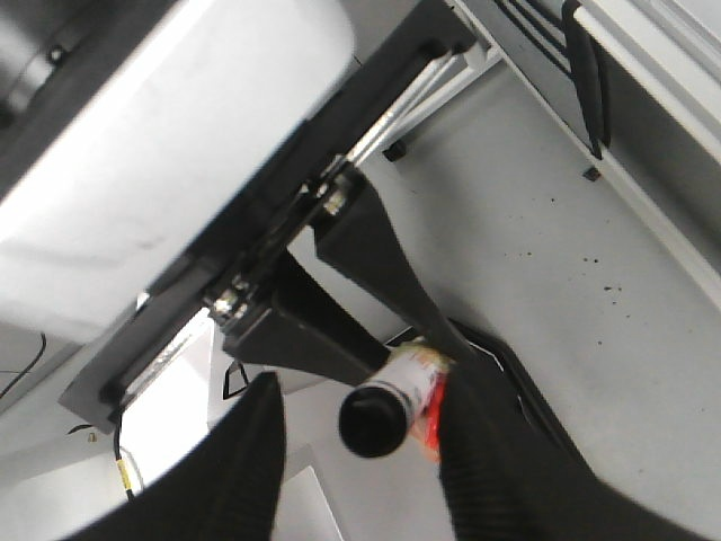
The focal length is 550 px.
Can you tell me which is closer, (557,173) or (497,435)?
(497,435)

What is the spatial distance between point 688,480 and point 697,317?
10.48 inches

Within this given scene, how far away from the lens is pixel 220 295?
15.1cm

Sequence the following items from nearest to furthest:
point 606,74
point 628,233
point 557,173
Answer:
point 606,74 → point 628,233 → point 557,173

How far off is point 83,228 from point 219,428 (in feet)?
0.121

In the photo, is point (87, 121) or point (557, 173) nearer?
point (87, 121)

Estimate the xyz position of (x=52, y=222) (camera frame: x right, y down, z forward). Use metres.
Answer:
(-0.041, -0.005, 0.073)

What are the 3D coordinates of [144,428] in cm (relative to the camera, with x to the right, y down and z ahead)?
(-23.0, 17.7, 58.1)

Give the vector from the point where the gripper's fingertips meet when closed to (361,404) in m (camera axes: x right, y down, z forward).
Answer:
(-0.002, 0.000, 0.003)

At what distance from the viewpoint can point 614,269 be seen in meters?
1.015

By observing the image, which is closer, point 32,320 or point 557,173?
point 32,320

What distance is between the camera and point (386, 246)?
0.524 feet

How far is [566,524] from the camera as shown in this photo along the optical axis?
0.063 metres

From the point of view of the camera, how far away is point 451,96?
3.906 feet

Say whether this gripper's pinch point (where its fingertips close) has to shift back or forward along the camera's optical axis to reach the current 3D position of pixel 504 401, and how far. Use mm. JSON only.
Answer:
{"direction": "back", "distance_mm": 21}

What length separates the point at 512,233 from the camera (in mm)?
1119

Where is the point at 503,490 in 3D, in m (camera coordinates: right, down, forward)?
(0.019, 0.032, 0.076)

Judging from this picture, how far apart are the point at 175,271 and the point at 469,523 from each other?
0.101 m

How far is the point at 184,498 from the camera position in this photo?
7.0 cm

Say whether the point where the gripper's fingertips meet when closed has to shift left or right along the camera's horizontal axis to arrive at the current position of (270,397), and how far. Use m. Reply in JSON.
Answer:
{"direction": "left", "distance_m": 0.018}

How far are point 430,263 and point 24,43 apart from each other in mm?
1085

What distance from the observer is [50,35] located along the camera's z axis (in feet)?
0.400

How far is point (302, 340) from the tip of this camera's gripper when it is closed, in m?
0.049

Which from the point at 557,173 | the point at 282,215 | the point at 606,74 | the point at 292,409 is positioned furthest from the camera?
the point at 557,173

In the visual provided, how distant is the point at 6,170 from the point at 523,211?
1106mm

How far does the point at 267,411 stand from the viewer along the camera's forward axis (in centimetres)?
9.5
